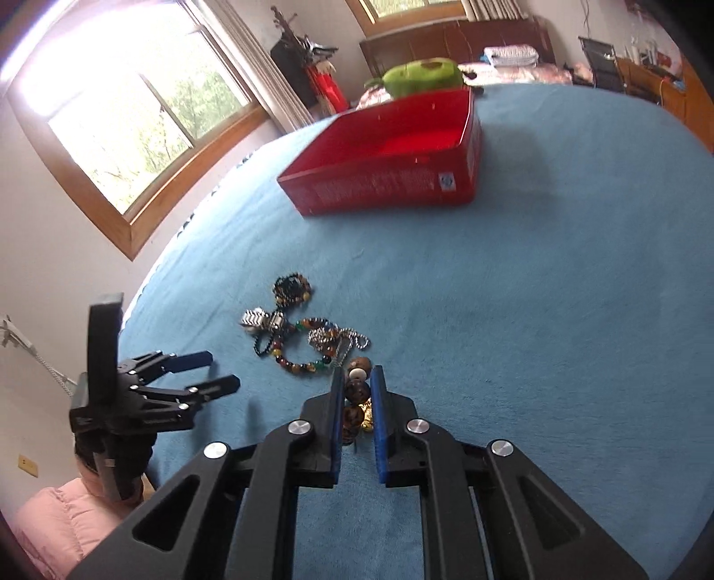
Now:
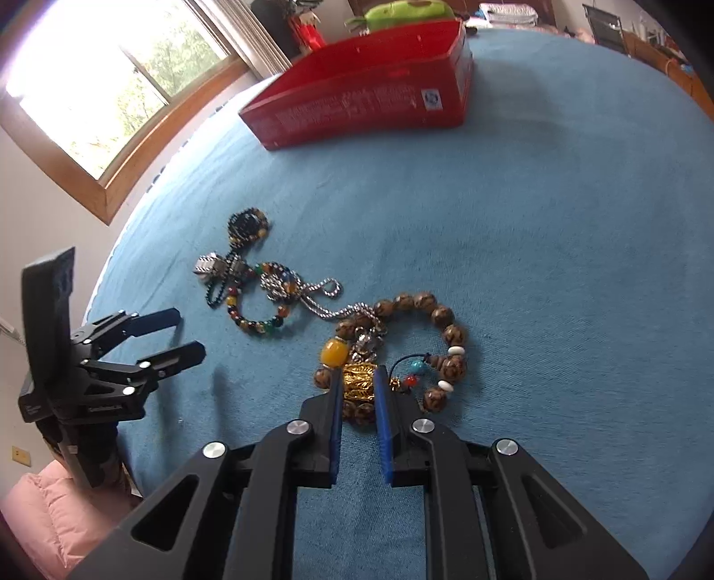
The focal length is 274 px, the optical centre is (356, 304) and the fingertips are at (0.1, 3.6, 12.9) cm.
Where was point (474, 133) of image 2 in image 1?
[482, 209]
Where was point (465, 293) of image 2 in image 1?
[472, 350]
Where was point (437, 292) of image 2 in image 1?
[451, 350]
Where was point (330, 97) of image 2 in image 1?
[361, 176]
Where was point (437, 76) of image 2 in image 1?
[452, 161]
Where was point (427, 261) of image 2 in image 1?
[444, 326]
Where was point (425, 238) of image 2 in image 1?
[442, 308]
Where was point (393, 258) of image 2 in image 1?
[418, 324]
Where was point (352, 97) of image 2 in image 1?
[380, 177]
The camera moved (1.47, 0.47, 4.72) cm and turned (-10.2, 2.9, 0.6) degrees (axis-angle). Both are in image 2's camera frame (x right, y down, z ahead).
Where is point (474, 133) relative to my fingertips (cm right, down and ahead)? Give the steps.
In image 1: (482, 209)
Lens distortion: too large to triangulate
Depth ~ 17.9 cm
Right of the camera ~ 9.7 cm
Down from the camera ~ -14.1 cm
From the fingertips = (right, down, depth) - fingertips = (9.7, -14.1, 17.9) - (0.1, 3.6, 12.9) = (9.6, -17.7, 5.0) cm
Would closing now pinch that exact spot? no
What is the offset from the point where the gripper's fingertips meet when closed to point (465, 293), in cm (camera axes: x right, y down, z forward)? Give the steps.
In image 1: (472, 350)
Lens distortion: too large to triangulate
Depth ~ 13.4 cm
Right of the camera ~ 5.6 cm
Down from the camera ~ -0.6 cm
From the fingertips = (right, down, depth) - fingertips = (5.6, -0.6, 13.4) - (0.1, 3.6, 12.9) = (5.5, -4.2, 0.5) cm
Would closing now pinch that exact spot? no
